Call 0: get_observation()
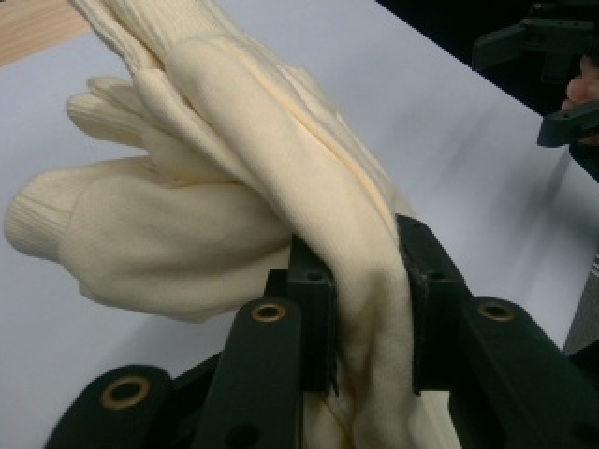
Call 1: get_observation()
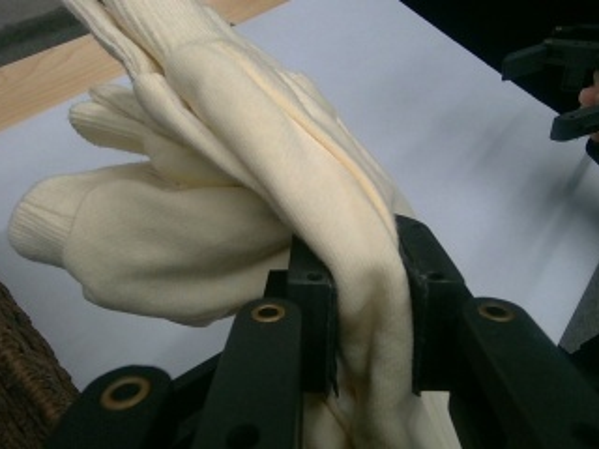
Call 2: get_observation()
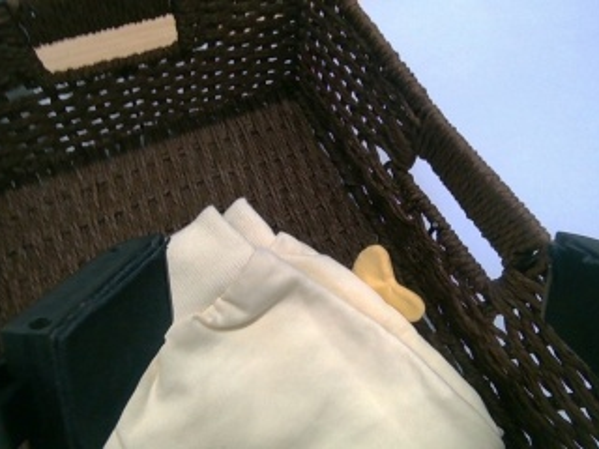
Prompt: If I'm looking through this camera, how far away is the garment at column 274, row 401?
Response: 210mm

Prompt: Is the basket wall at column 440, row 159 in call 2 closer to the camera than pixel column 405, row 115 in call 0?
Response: yep

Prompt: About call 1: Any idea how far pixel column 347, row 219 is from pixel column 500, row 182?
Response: 436mm

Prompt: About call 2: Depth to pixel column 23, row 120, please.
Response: 260mm

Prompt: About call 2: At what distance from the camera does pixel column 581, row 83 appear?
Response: 383mm

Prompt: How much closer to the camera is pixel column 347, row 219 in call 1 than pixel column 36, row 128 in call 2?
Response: 184mm

